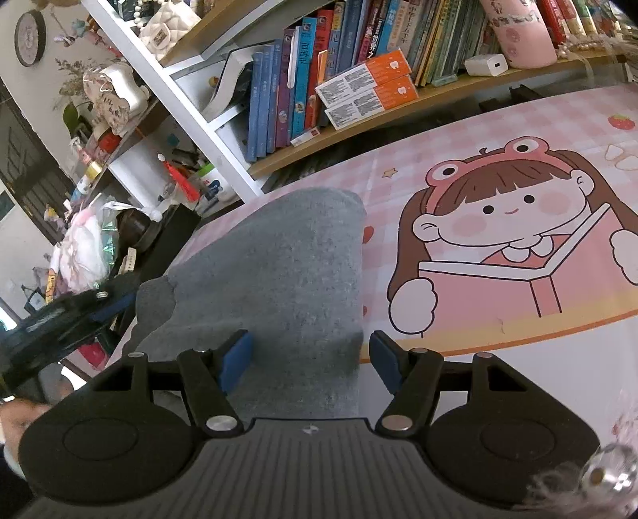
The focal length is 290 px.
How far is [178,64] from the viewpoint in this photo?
0.437m

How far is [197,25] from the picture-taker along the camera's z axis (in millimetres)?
343

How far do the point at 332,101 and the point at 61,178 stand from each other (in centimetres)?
165.6

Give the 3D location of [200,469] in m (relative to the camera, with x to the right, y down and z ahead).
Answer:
(-0.019, 0.037, 0.042)

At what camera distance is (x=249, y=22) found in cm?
41.6

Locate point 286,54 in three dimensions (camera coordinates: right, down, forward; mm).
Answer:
(-37, -365, 420)

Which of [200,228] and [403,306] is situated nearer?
[403,306]

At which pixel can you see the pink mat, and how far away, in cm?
[499, 131], 26.9 cm

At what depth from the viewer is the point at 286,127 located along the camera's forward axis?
0.524m

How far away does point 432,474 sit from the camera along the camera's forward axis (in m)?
0.040

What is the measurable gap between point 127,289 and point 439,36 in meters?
0.519

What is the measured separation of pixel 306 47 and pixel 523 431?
54.0cm

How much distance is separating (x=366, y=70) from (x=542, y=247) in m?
0.350

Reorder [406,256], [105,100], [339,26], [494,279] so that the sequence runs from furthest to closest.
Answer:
[105,100]
[339,26]
[406,256]
[494,279]

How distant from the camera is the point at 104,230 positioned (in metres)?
0.549

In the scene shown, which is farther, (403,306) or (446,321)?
(403,306)

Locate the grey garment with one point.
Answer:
[279,279]

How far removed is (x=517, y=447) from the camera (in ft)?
0.131

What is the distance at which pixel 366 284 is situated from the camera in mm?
231
